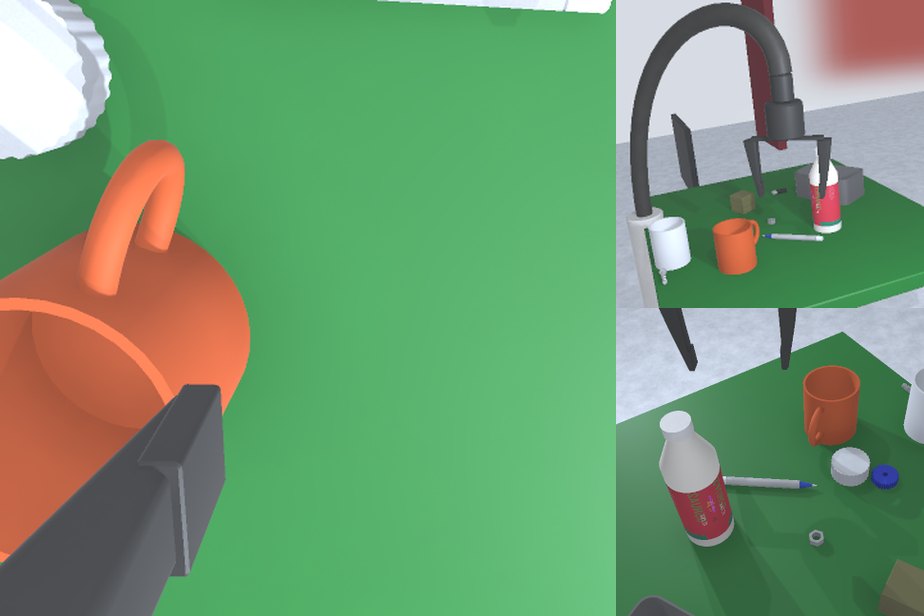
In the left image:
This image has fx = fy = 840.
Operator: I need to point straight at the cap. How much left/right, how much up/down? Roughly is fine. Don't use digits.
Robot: left: one hundred twenty-three millimetres, then up: fifty-six millimetres
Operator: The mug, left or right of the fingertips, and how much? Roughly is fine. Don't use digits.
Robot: left: one hundred thirty-one millimetres
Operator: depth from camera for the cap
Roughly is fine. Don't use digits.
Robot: two hundred thirty-eight millimetres
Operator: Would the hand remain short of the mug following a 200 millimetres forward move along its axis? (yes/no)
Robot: no
